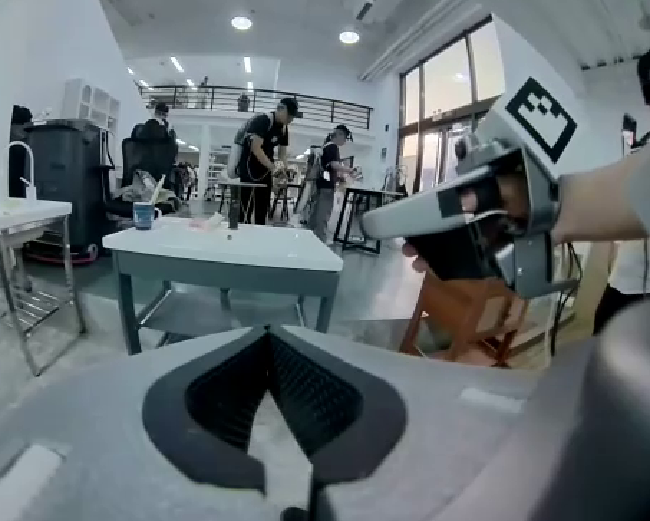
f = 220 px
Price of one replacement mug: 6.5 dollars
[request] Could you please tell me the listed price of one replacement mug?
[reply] 6.5 dollars
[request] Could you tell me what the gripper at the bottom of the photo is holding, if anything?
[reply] Nothing
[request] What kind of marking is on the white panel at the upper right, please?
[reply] It has a black-and-white square marker with a blocky, pixel-like pattern.
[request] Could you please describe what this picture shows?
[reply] A wide-angle view from a gripper shows a bright, high-ceilinged room with tables, several people in dark clothing and caps, and a hand holding another device on the right.
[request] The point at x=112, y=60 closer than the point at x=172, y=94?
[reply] Yes
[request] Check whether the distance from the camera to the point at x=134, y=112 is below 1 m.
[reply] No
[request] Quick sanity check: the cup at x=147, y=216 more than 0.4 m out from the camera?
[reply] Yes
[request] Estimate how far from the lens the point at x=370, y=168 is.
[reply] 6.62 m
